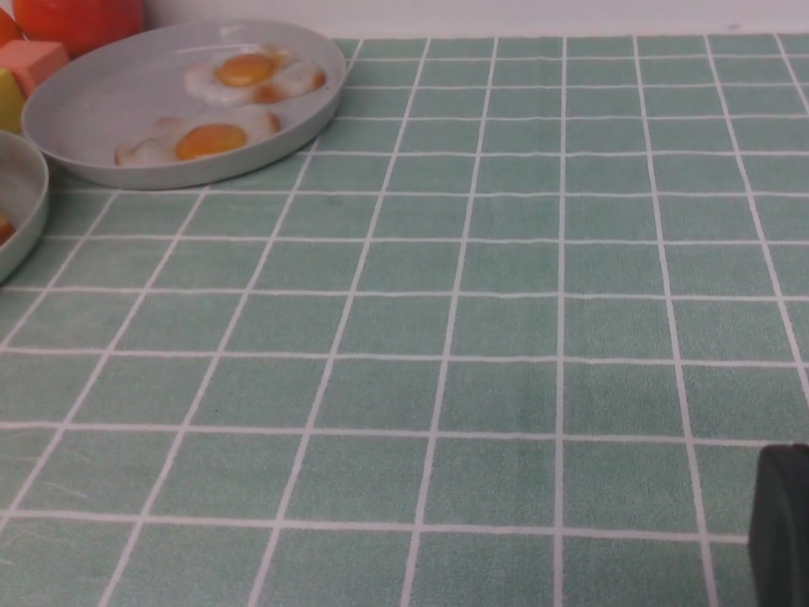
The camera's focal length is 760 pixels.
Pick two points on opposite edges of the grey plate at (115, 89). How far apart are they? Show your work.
True size ~ 18.2 cm
Edge pixels: (29, 139), (346, 71)
Size in pixels = sqrt((346 - 29)**2 + (139 - 71)**2) = 324 px
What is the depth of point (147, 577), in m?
0.25
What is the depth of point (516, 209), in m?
0.39
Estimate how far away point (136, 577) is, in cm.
25.3
